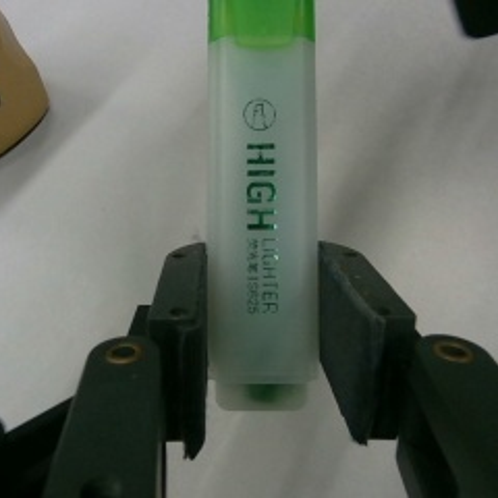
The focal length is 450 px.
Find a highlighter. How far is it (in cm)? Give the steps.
Position in the image: (262, 245)
Edge pixels: (210, 205), (314, 205)
Span in pixels = 314 - 210 = 104 px
Physical span ≈ 1.9 cm
Depth = focal length · physical span / span in pixels = 450 · 1.9 / 104 = 8.2 cm
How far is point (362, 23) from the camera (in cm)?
22.6
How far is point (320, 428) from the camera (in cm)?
13.3
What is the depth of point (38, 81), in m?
0.206
